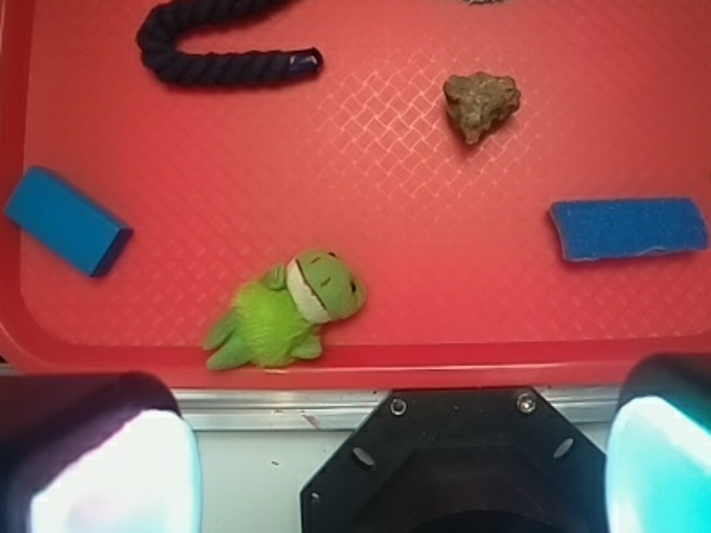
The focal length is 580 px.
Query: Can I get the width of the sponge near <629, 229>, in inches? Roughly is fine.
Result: 1 inch
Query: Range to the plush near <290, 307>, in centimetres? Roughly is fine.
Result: 26 centimetres
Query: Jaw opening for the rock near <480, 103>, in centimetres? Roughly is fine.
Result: 4 centimetres
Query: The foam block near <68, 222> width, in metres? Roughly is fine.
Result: 0.03 metres
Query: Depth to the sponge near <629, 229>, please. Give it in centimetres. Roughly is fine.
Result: 28 centimetres
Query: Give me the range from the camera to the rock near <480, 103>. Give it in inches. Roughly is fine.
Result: 11 inches
